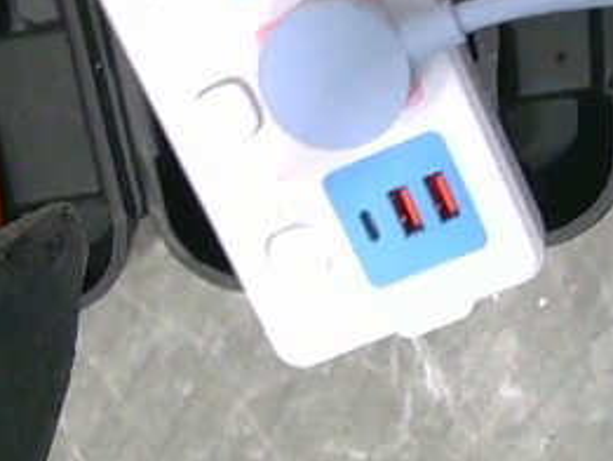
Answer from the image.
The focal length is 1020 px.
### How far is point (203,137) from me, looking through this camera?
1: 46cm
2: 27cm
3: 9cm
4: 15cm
2

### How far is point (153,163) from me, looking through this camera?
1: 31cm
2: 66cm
1

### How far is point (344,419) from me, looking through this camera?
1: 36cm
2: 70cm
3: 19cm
1

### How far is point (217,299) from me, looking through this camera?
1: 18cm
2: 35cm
2

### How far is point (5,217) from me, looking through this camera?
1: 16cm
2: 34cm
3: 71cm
2

